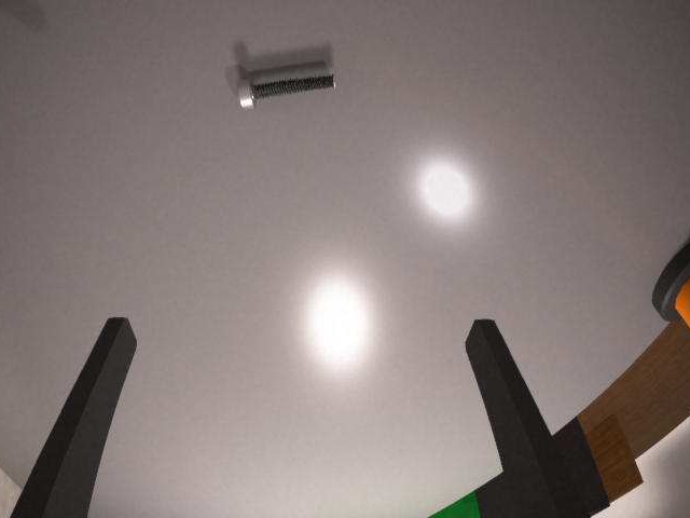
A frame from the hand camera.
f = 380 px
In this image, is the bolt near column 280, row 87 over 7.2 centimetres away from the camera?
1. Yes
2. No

1. Yes

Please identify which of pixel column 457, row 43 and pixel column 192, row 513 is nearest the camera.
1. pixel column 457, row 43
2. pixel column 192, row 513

1. pixel column 457, row 43

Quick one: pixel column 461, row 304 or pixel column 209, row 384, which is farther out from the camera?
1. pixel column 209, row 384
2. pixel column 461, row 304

1. pixel column 209, row 384

